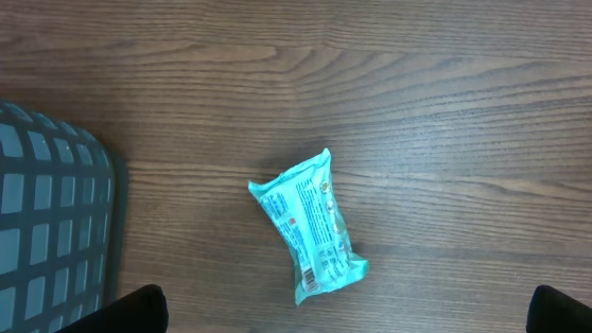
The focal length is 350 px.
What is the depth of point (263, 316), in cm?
34.6
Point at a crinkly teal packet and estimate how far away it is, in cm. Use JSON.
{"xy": [295, 198], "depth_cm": 31.7}
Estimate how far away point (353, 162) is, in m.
0.34
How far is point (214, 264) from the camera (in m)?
0.35
